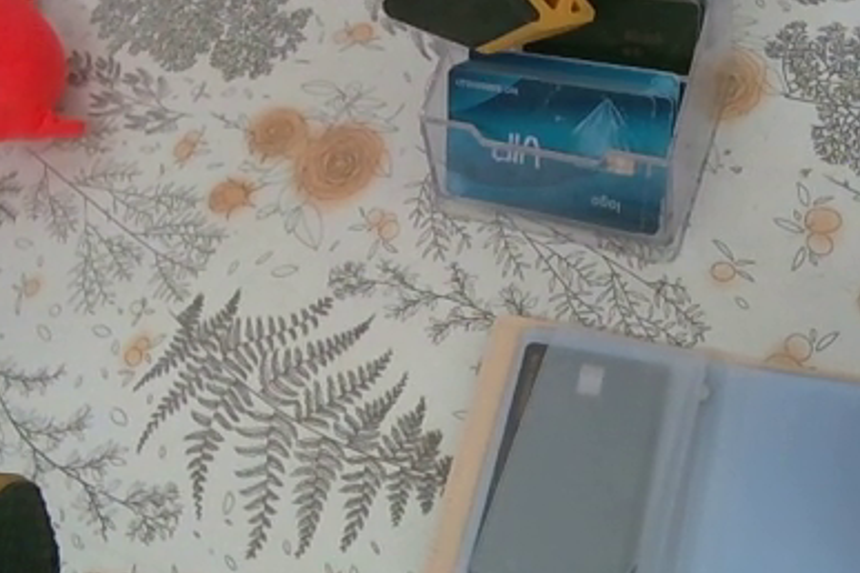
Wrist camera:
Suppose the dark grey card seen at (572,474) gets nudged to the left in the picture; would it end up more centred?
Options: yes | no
yes
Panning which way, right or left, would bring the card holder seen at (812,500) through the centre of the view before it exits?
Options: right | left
right
